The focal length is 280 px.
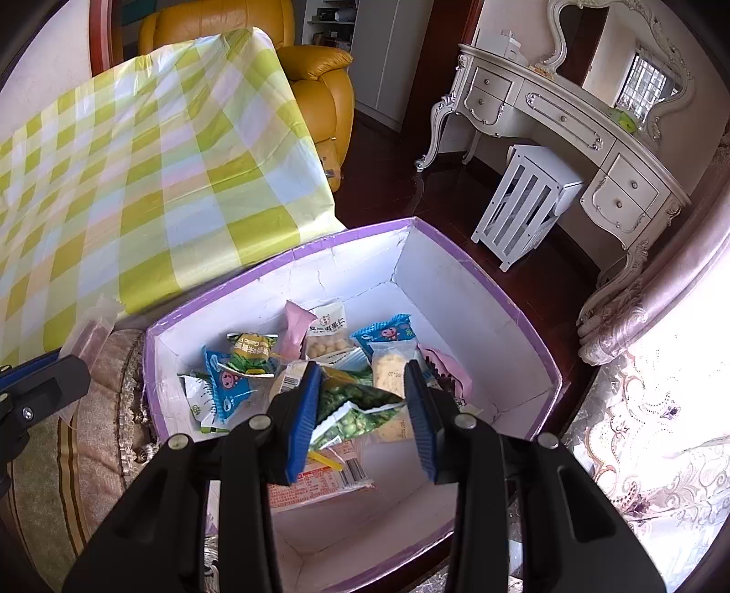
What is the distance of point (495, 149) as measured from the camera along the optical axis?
143.0 cm

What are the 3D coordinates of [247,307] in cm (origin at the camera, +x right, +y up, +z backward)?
(-11.4, -0.7, -25.8)

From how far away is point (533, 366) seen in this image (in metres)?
0.244

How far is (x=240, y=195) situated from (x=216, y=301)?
0.109m

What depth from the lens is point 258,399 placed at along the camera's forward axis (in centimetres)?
24.7

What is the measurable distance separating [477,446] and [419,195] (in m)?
1.411

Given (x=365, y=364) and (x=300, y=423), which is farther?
(x=365, y=364)

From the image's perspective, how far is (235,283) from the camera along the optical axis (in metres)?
0.225

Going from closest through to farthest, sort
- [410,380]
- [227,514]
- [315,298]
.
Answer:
[227,514] → [410,380] → [315,298]

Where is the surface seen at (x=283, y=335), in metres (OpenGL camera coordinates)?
(-0.095, -0.041, -0.320)

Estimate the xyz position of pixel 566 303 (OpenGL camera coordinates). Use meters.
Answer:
(0.967, -0.013, -1.091)

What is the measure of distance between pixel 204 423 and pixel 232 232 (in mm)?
178

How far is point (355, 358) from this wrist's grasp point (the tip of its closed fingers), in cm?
15.1

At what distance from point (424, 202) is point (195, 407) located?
130.9 cm

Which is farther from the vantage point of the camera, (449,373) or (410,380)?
(449,373)

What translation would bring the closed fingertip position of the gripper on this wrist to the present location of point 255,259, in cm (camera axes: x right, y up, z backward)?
(-9.4, 7.2, -9.8)

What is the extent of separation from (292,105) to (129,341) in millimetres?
284

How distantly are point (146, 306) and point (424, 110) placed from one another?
1.637 meters

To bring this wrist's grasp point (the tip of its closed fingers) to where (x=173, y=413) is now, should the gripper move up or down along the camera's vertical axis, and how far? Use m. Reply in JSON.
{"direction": "down", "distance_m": 0.055}

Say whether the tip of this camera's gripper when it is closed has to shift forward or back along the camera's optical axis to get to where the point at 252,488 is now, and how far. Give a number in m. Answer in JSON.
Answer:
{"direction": "back", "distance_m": 0.077}

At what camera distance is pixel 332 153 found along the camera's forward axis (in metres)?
0.992

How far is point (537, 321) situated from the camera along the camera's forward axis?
39.21 inches

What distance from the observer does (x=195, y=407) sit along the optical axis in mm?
220

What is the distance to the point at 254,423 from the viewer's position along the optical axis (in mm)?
76

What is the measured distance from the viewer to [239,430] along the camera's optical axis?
7.1cm

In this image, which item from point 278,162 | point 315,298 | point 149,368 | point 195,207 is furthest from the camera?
point 315,298

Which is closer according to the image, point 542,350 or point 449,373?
point 542,350
